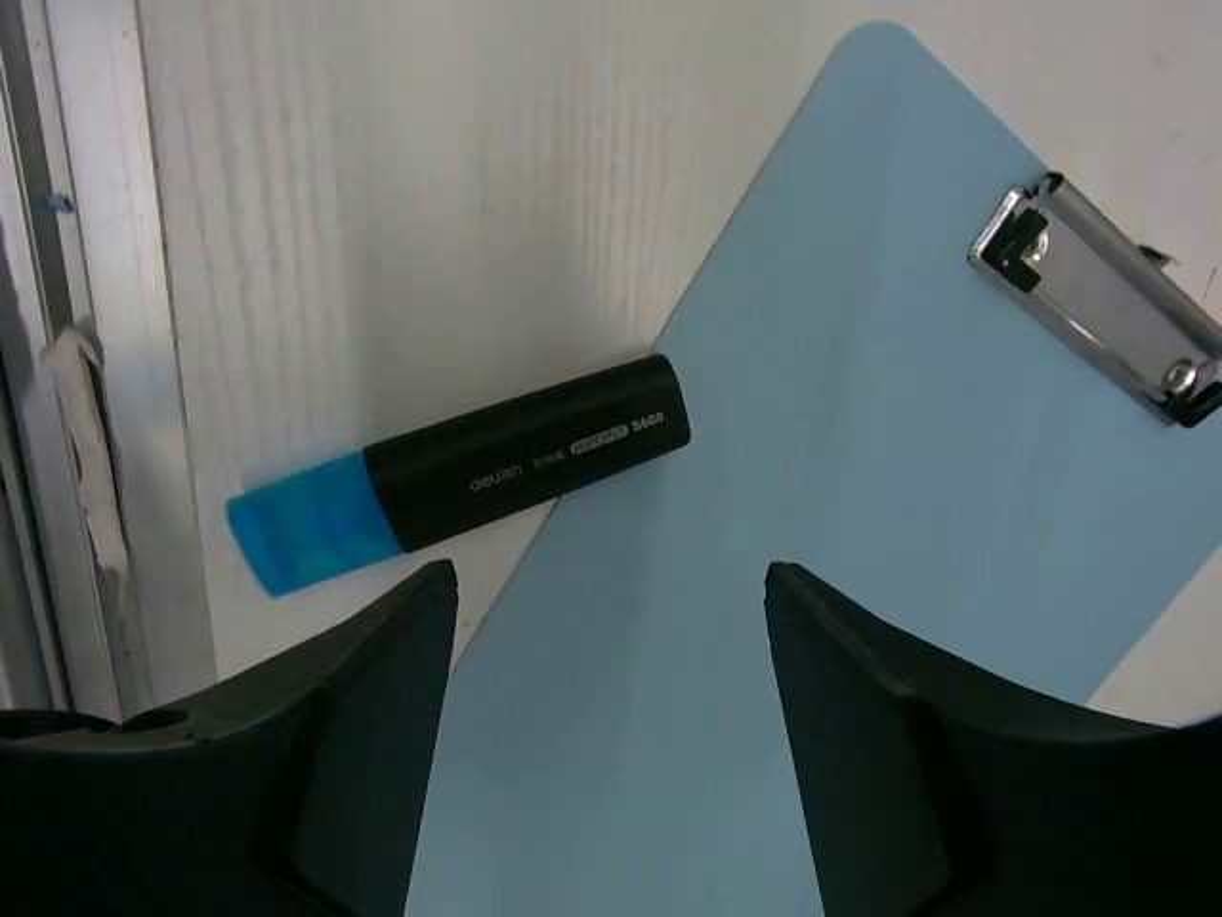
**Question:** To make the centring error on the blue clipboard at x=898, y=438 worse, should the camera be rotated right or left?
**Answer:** Left.

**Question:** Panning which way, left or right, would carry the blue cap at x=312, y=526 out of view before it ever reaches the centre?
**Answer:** Right.

